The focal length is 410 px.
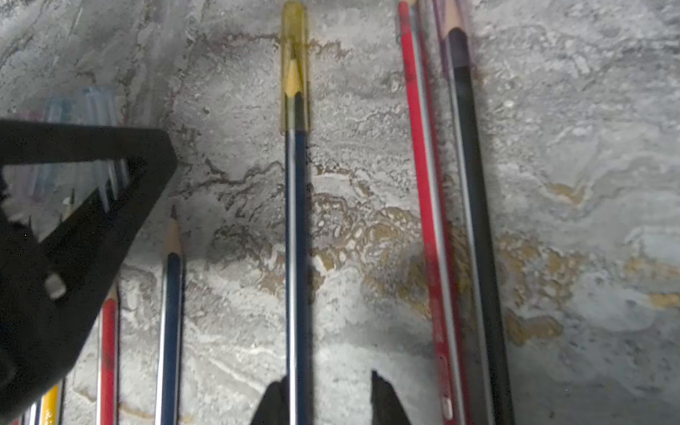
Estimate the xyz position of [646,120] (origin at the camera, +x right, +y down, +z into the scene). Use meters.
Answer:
(0.077, -0.022, 0.104)

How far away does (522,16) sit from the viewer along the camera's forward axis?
0.118 m

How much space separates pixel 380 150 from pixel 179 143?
0.296ft

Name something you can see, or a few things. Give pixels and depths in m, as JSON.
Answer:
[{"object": "yellow translucent cap", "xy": [292, 67], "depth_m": 0.146}, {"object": "dark blue pencil", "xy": [299, 258], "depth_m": 0.141}, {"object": "black pencil", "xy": [477, 193], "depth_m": 0.116}, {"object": "red pencil", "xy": [428, 193], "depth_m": 0.122}]

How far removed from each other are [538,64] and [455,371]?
8.3cm

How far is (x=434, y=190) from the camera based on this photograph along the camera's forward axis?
12.2cm

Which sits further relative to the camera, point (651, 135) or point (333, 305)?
point (333, 305)

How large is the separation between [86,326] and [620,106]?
0.492 feet

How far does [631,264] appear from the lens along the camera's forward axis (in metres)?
0.103

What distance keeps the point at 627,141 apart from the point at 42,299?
0.149 m

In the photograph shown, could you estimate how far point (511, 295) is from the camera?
0.114 metres

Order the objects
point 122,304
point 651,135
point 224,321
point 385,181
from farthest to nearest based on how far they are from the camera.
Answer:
point 122,304 > point 224,321 > point 385,181 > point 651,135

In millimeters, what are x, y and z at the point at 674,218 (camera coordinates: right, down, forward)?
(80, 1, 100)

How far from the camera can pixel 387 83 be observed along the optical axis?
5.30 inches

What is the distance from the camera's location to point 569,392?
0.352 ft

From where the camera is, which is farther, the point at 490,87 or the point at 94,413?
the point at 94,413

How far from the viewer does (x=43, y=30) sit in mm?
227

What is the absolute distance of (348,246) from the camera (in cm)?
13.6
